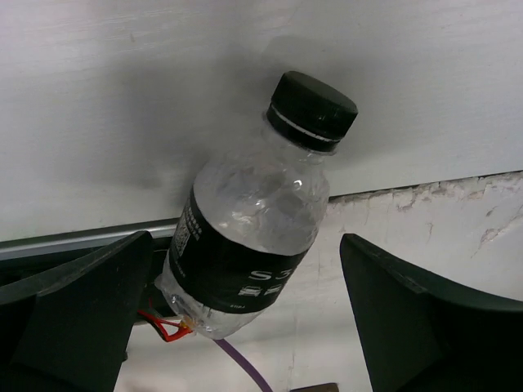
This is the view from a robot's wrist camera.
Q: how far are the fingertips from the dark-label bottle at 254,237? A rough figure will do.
1 inch.

